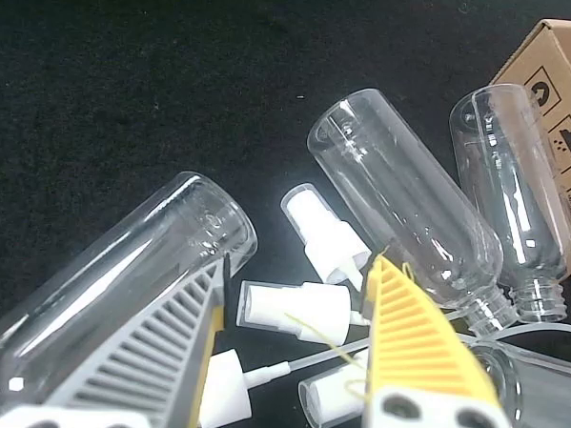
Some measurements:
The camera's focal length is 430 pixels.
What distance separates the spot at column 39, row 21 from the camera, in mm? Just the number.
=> 236
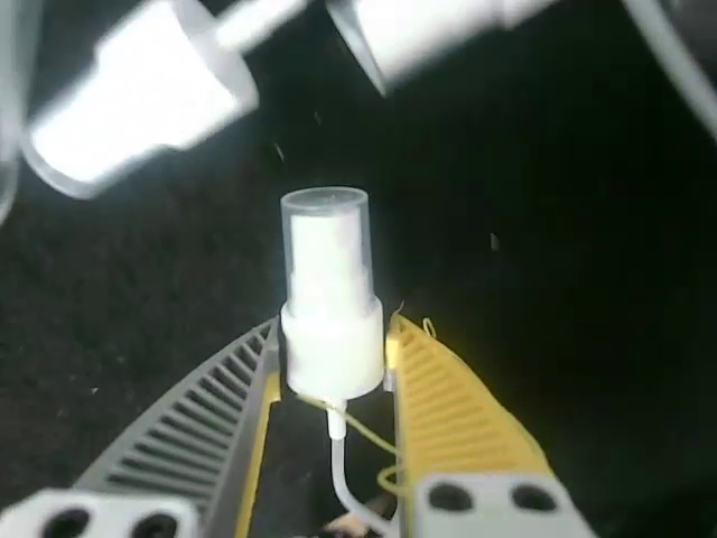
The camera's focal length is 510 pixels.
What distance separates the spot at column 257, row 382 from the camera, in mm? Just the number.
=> 107
